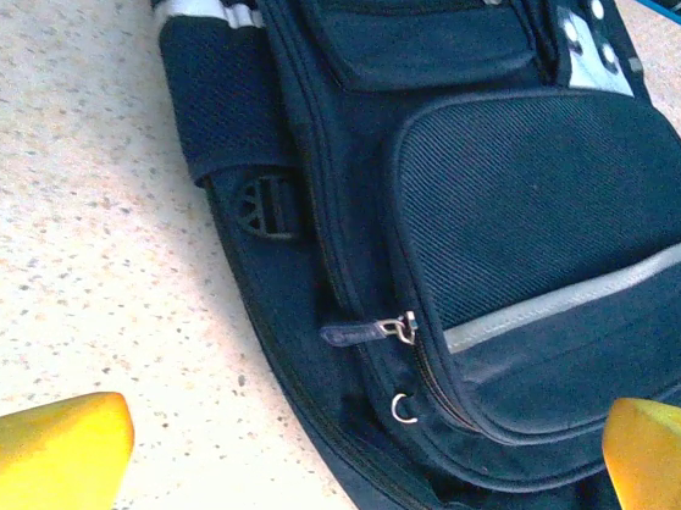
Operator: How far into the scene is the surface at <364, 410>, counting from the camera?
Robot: roughly 8.6 inches
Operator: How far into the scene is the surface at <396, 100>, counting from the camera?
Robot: roughly 8.7 inches
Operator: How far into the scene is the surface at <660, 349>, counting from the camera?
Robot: roughly 9.4 inches
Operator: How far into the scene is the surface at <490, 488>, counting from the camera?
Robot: roughly 8.3 inches
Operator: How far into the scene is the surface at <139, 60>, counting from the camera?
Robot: roughly 10.3 inches
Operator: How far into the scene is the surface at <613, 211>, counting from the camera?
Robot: roughly 9.6 inches
